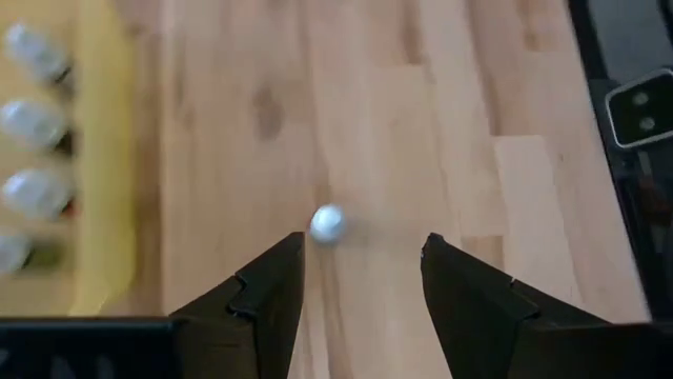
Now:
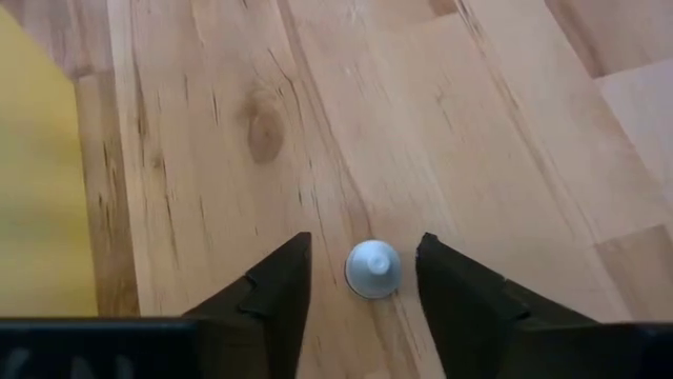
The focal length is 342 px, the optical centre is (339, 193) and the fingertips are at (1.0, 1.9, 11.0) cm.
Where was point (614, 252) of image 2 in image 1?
[471, 243]
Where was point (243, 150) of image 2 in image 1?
[254, 126]
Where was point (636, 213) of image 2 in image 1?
[490, 224]
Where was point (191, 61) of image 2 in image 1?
[225, 44]
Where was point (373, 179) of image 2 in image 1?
[339, 168]
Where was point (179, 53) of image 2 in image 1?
[217, 34]
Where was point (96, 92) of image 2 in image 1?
[146, 49]
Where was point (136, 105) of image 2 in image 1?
[178, 69]
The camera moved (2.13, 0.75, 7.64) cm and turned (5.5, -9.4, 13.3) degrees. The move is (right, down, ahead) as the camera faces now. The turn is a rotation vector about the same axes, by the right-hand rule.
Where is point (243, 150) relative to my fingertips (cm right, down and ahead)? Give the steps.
Match in image 1: (254, 126)
Lens distortion: small
Corrected for the turn = (254, 126) rotated by (-5.5, 9.4, -13.3) degrees = (303, 175)
Parallax in x = 303 - 243 = 60 px
Pixels from centre = 303 - 339 = -36 px
Depth = (focal length × move right - pixels from centre × move ahead) / parallax = (342 × 2.13 - (-36) × 7.64) / 60 = (728.46 - (-275.04)) / 60 = 1003.5 / 60 = 16.7 cm
Right of the camera = (x - centre x) × depth / focal length = (243 - 339) × 16.7 / 342 = -4.7 cm
Down from the camera = (y - centre y) × depth / focal length = (150 - 193) × 16.7 / 342 = -2.1 cm
Offset = (right, down, depth) - fingertips = (-4.7, -2.1, 16.7) - (1.0, 1.9, 11.0) = (-5.7, -4.0, 5.7) cm
Is that point where the fingertips would close? no
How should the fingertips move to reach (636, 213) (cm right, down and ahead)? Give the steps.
Match in image 1: (490, 224)
Lens distortion: small
Corrected for the turn = (490, 224) rotated by (-5.5, 9.4, -13.3) degrees = (572, 215)
Parallax in x = 572 - 636 = -64 px
Pixels from centre = 572 - 339 = 233 px
Depth = (focal length × move right - pixels from centre × move ahead) / parallax = (342 × 2.13 - 233 × 7.64) / (-64) = (728.46 - 1780.12) / (-64) = -1051.66 / (-64) = 16.4 cm
Right of the camera ≈ 14.5 cm
Down from the camera ≈ 1.0 cm
Offset = (right, down, depth) - fingertips = (14.5, 1.0, 16.4) - (1.0, 1.9, 11.0) = (13.5, -0.9, 5.4) cm
Is that point where the fingertips would close? no
